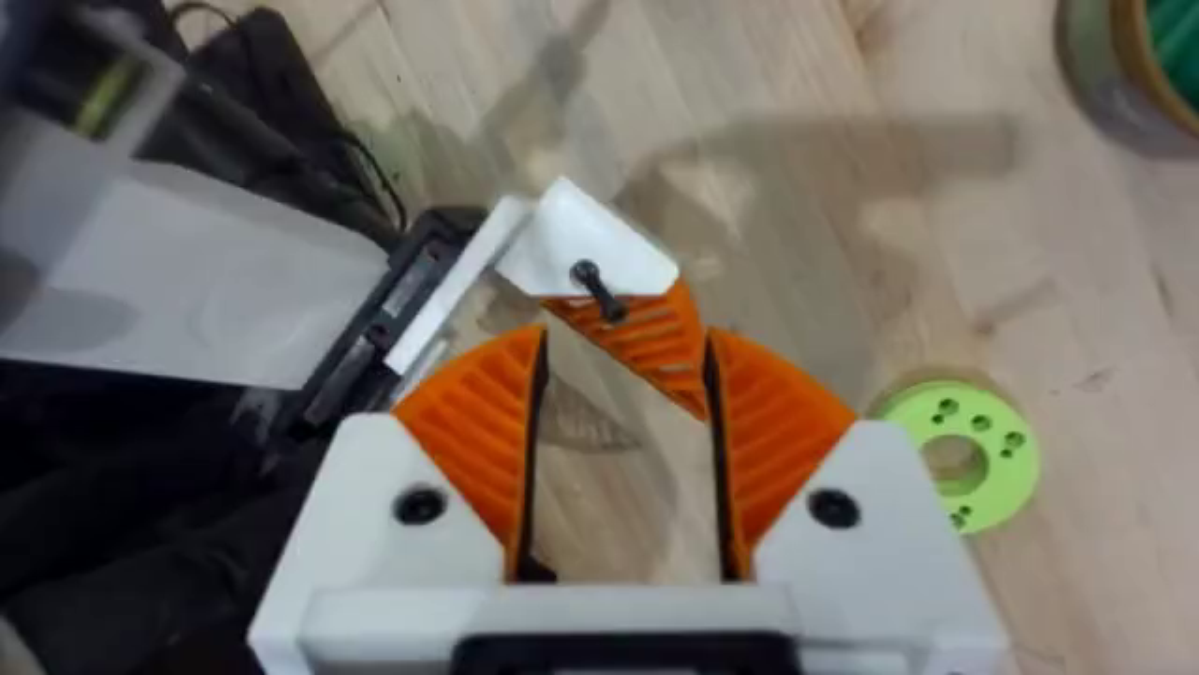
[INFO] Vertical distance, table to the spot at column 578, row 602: 32.6 cm
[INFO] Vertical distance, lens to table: 39.2 cm
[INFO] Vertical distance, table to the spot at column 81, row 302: 25.9 cm
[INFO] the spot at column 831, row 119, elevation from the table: 0.0 cm
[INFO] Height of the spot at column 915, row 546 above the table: 30.8 cm
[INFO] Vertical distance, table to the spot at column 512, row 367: 28.0 cm
